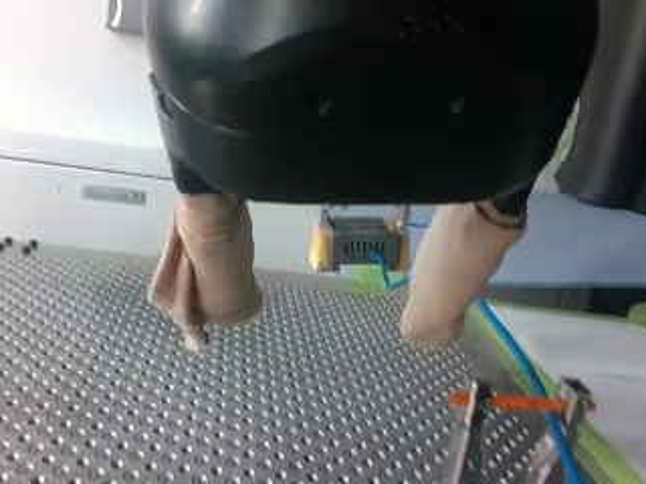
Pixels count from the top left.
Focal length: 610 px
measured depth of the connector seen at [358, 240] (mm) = 392
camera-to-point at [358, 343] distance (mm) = 608
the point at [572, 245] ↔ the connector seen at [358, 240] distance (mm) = 725
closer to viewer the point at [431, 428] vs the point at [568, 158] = point at [431, 428]
